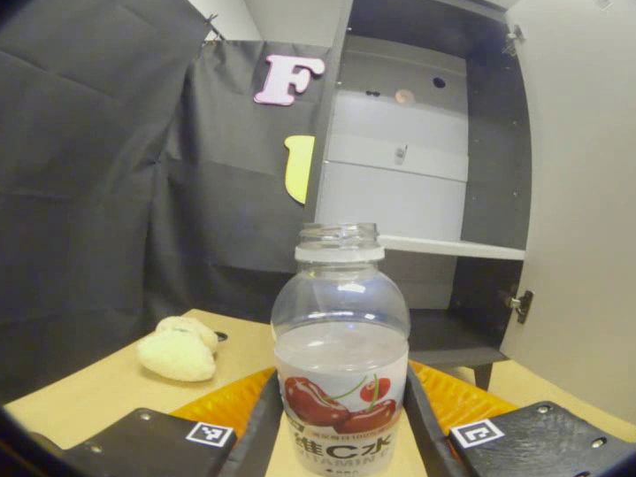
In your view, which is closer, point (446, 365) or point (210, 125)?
point (446, 365)

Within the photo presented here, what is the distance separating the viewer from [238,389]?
0.115m

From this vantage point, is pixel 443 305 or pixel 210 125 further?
pixel 210 125

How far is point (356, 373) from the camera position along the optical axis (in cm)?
9.5

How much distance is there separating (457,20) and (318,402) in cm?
80.4

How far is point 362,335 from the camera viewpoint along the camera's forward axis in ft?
0.335

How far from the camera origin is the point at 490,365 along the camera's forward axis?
0.399m

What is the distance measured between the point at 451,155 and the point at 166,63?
3.847ft

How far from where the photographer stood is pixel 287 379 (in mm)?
107

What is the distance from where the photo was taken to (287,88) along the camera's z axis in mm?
1115

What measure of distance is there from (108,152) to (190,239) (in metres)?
0.466

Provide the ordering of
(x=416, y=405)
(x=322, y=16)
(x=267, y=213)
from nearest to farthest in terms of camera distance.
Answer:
(x=416, y=405) → (x=267, y=213) → (x=322, y=16)

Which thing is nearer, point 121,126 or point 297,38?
point 121,126

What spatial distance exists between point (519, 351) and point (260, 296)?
840mm

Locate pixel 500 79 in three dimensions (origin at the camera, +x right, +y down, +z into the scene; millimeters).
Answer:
(414, -412, 451)

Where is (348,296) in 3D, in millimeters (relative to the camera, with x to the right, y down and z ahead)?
(11, 26, 108)

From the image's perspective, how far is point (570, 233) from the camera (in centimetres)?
27.8

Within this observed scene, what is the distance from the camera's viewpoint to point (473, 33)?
44.7 centimetres

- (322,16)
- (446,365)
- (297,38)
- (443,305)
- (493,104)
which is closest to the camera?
(446,365)

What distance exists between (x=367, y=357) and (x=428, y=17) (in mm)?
774

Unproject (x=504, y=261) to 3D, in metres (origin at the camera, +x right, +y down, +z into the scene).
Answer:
(0.342, 0.055, 0.440)

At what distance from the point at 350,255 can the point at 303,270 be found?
0.023m

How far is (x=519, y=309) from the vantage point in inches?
14.20
